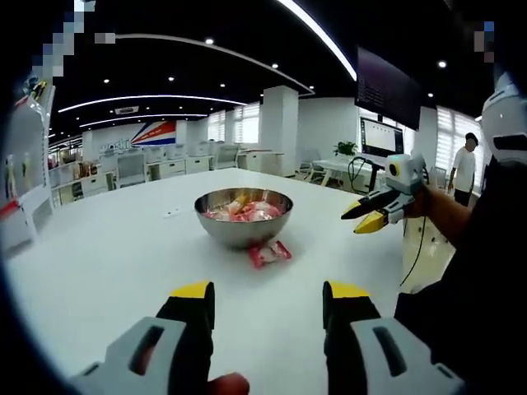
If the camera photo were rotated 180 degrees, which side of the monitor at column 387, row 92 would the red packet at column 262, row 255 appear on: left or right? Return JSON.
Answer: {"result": "right"}
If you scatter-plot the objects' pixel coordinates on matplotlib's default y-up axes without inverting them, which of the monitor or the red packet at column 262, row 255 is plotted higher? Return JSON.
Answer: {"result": "the red packet"}
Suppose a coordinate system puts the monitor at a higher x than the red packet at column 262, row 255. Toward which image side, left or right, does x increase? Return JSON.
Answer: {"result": "right"}
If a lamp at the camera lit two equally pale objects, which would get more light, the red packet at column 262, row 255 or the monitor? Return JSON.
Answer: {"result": "the red packet"}
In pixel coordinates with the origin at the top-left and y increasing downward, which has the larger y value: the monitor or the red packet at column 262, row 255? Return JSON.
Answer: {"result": "the red packet"}
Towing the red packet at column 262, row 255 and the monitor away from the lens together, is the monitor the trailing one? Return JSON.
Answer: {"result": "no"}
